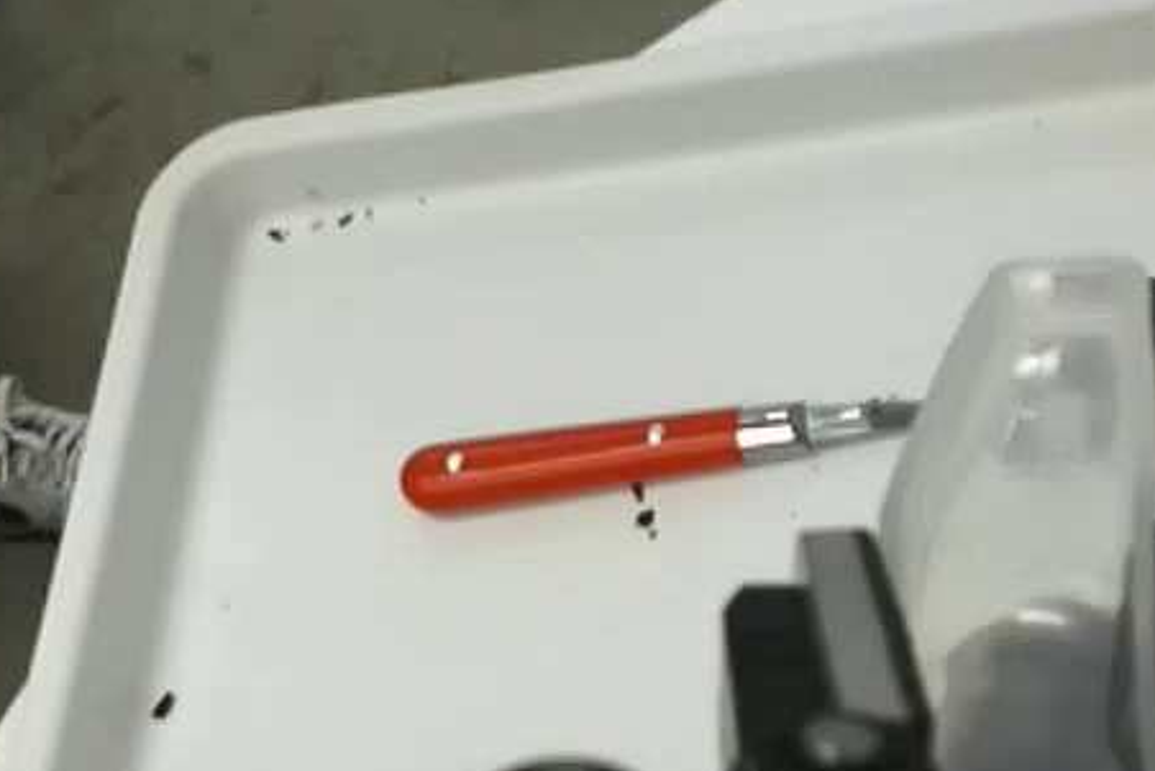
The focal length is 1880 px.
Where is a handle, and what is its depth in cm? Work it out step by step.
Location: (541, 464)
Edges: (403, 485), (738, 437)
Apparent span = √((738 − 403)² + (485 − 437)²) = 338 px
Real span ≈ 8.3 cm
Distance = focal length × real span ÷ apparent span = 1880 × 8.3 ÷ 338 = 46.2 cm
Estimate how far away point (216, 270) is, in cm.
51.3
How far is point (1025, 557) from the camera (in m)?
0.173
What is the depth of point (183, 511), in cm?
48.0
